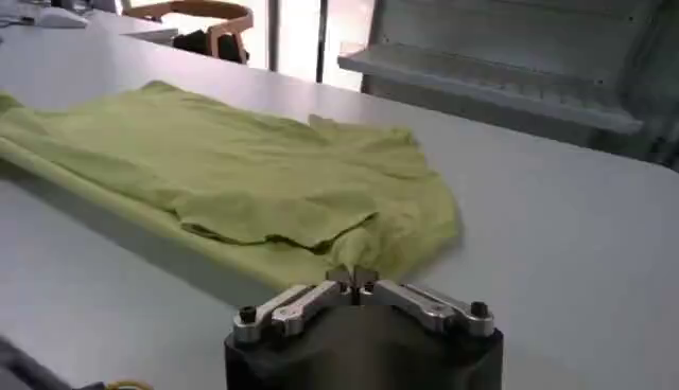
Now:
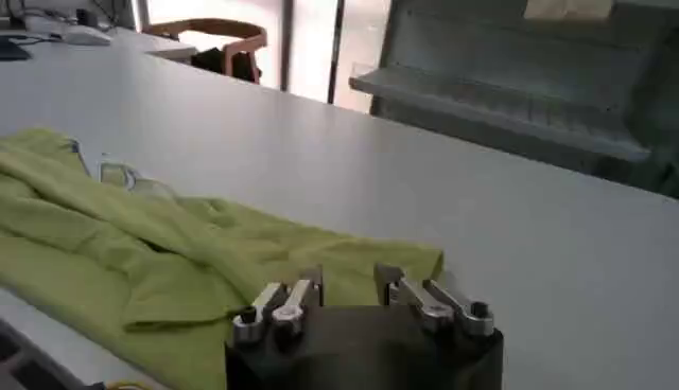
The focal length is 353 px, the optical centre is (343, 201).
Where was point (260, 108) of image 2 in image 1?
[247, 88]
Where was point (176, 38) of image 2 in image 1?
[159, 21]
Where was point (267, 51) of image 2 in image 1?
[254, 32]
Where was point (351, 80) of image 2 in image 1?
[340, 58]
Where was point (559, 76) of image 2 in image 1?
[551, 49]
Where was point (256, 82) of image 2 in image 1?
[243, 63]
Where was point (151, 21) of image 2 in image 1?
[132, 4]
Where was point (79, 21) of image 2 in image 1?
[52, 3]
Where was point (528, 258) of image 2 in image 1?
[523, 228]
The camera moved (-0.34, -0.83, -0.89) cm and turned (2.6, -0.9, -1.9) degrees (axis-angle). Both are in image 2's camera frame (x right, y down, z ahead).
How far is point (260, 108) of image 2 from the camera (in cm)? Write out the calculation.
Same point in image 1: (247, 88)
Lens distortion: small
With the camera's turn undone = (247, 88) rotated by (-2.6, 0.9, 1.9) degrees = (258, 103)
Parallax in y = 103 - 108 = -5 px, too small to triangulate
Estimated depth ~ 63.6 cm
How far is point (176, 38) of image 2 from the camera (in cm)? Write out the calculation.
Same point in image 1: (159, 21)
Lens distortion: small
With the camera's turn undone = (159, 21) rotated by (-2.6, 0.9, 1.9) degrees = (176, 36)
Parallax in y = 36 - 38 = -2 px, too small to triangulate
Estimated depth ~ 187.3 cm
